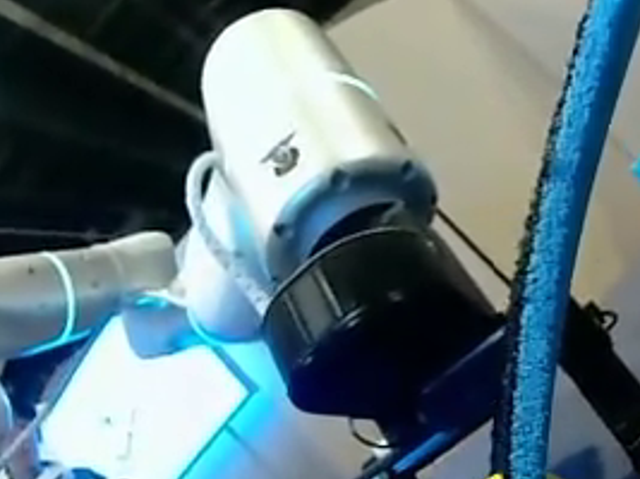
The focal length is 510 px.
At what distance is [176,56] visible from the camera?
4.225 metres

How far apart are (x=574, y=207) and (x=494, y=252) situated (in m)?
1.519

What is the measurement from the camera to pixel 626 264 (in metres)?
1.462

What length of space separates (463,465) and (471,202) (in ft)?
3.418

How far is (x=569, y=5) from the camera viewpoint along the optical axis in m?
1.608

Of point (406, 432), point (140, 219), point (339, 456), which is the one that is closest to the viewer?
point (406, 432)

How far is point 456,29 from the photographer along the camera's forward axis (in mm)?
1760

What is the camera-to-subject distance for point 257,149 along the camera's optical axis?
0.850 ft

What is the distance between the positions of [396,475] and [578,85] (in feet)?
0.597

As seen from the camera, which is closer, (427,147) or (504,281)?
(504,281)

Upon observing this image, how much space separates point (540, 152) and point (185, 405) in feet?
5.453

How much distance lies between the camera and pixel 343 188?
227 mm

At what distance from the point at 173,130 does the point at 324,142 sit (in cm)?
476.5

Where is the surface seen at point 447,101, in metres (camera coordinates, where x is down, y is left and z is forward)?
(-0.478, -0.411, 1.658)

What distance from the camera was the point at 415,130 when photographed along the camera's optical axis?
1623 mm

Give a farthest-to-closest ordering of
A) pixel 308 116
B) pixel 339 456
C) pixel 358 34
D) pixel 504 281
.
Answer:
pixel 339 456
pixel 358 34
pixel 504 281
pixel 308 116

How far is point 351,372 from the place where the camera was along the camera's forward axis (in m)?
0.160

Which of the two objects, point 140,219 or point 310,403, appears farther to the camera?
point 140,219

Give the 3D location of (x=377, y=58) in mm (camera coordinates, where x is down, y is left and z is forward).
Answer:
(-633, -164, 1705)

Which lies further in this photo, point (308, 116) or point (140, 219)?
point (140, 219)

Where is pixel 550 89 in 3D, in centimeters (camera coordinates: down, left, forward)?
(-58.0, -81.3, 168.3)

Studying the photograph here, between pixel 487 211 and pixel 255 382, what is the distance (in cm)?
112.2

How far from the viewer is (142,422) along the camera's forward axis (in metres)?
1.961
